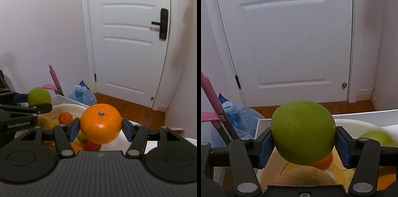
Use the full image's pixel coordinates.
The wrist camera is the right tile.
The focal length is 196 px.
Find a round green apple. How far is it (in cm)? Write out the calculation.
Location: (303, 132)
Opposite edges: (270, 129), (334, 137)
Size in the image = √((334 - 270)² + (137 - 129)²) = 64 px
Actual size ≈ 4.5 cm
Distance from the camera = focal length · actual size / size in the image = 196 · 4.5 / 64 = 13.8 cm
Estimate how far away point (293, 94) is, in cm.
138.6
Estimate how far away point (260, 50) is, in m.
1.16
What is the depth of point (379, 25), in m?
1.08
